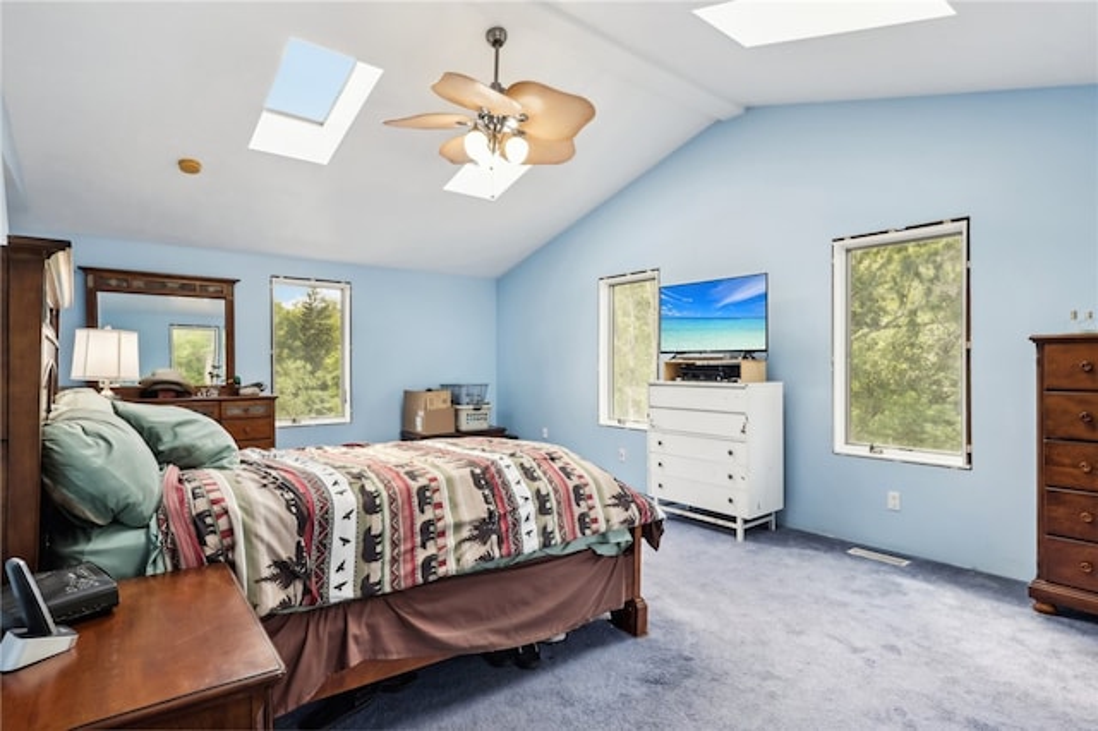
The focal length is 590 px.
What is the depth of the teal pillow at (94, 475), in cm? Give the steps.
Opposite edges: (41, 469), (160, 470)
Physical span ~ 29.6 cm
Apparent span = sqrt((160 - 41)**2 + (470 - 469)**2) = 119 px
Depth = focal length * physical span / apparent span = 590 * 29.6 / 119 = 146.8 cm
